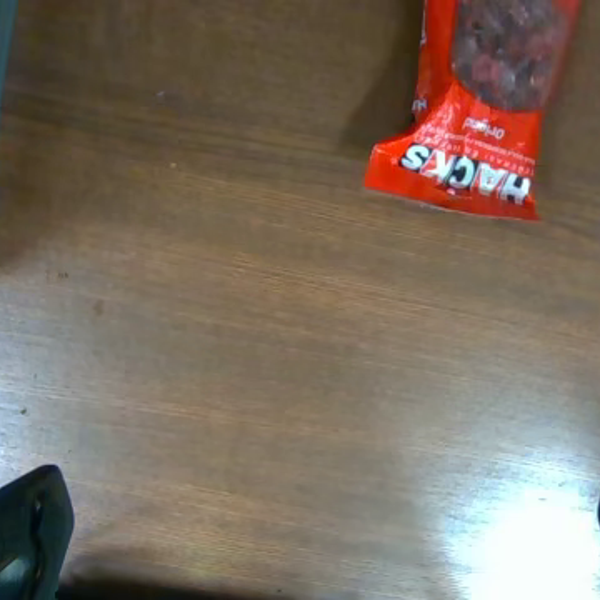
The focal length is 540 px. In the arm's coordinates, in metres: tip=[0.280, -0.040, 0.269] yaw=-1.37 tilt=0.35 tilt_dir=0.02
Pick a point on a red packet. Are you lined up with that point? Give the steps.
Red packet: at (455, 165)
Going straight down, the gripper lands at: (312, 303)
Error right in the image ≈ 0.090 m
Error up in the image ≈ 0.092 m
Image right, in the arm's axes = (cos(yaw), sin(yaw)) = (cos(-1.37), sin(-1.37)) = (0.199, -0.980)
Image up, in the arm's axes = (-sin(yaw), cos(yaw)) = (0.980, 0.199)
Move = error right · image right + error up · image up = 0.090 · (0.199, -0.980) + 0.092 · (0.980, 0.199) = (0.108, -0.070) m
Goal = tip + move = (0.280, -0.040) + (0.108, -0.070) = (0.388, -0.110) m
Distance to move = √(0.108² + (-0.070)²) = 0.129 m
Lined up (within 0.02 m)? 0.129 ≥ 0.02, so no
